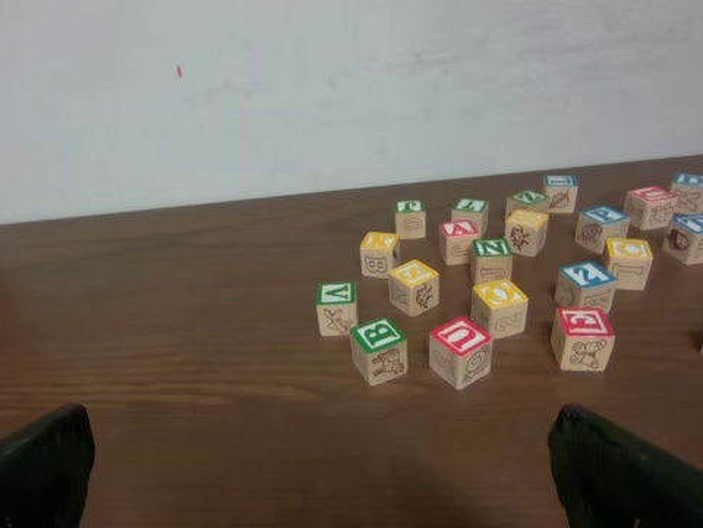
How far away does the point at x=239, y=148 sit from the point where this was shot, in inches?

23 inches.

Please tell me whether the point at x=456, y=420 or the point at x=98, y=128 is farther from the camera.

The point at x=98, y=128.

Is the point at x=267, y=345 more remote from the camera than the point at x=504, y=398? (yes/no)

Yes.

